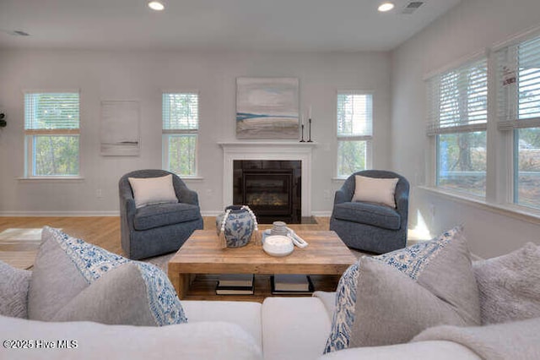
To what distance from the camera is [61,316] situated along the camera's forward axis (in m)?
0.54

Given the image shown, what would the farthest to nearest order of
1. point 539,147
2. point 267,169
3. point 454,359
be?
point 267,169
point 539,147
point 454,359

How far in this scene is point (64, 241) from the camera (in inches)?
28.7

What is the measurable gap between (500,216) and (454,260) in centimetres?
268

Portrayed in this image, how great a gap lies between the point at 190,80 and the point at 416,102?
370cm

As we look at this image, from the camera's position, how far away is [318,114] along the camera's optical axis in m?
4.94

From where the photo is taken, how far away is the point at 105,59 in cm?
482

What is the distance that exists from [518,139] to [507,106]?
0.33 meters

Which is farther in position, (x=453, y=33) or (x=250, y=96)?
(x=250, y=96)

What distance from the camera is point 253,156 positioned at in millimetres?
4789

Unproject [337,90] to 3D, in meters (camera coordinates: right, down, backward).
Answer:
(1.19, -1.57, -4.93)

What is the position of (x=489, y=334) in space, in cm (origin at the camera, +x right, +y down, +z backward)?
(37, 26, -46)

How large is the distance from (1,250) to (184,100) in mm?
3205

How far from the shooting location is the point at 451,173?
3543mm

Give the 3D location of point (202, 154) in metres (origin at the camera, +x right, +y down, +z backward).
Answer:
(-1.18, -0.45, -4.92)

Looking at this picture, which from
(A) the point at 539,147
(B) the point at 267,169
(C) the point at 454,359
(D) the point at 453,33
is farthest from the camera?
(B) the point at 267,169

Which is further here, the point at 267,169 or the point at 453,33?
the point at 267,169

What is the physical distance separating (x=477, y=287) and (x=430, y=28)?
13.8 ft

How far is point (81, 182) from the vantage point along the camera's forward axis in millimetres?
4910

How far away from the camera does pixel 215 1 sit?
326cm

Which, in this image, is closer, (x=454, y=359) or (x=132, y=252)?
(x=454, y=359)

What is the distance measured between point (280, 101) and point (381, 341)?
462cm

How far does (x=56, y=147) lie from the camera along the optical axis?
16.2ft
